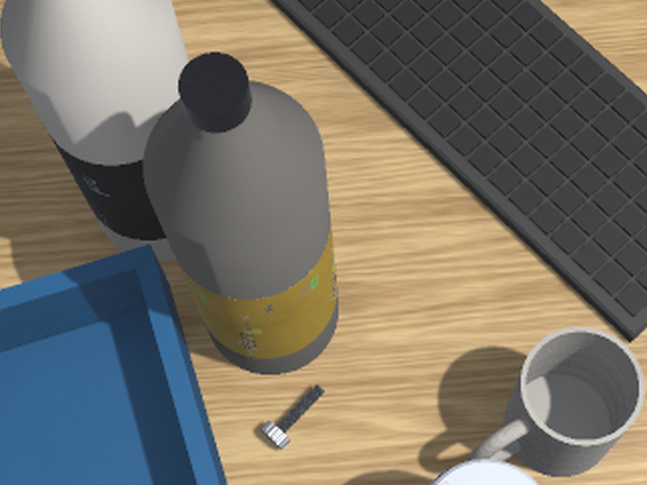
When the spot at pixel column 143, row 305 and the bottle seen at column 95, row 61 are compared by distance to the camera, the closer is the bottle seen at column 95, row 61.
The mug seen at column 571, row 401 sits 79.4 cm from the camera.
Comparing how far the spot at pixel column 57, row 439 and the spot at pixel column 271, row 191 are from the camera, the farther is the spot at pixel column 57, row 439.
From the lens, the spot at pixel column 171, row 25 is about 63.8 cm away.
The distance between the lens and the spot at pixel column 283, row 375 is 81.2 cm.
